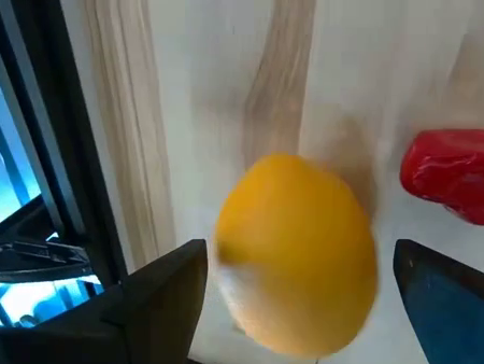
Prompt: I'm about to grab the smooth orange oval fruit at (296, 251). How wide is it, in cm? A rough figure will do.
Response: That'd be about 5 cm.

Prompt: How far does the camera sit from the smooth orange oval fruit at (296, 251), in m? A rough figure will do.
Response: Estimated at 0.09 m.

